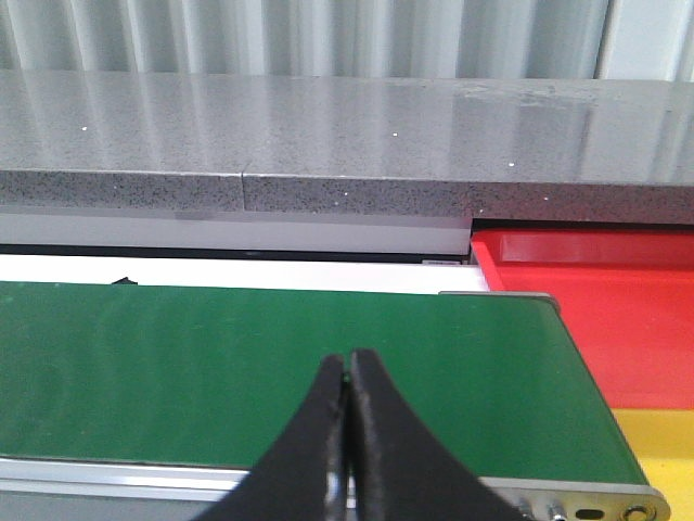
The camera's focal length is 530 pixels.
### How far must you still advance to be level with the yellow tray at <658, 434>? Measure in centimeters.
16.3 centimeters

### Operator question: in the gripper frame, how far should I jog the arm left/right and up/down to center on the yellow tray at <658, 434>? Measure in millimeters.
182 millimeters to the right; 144 millimeters down

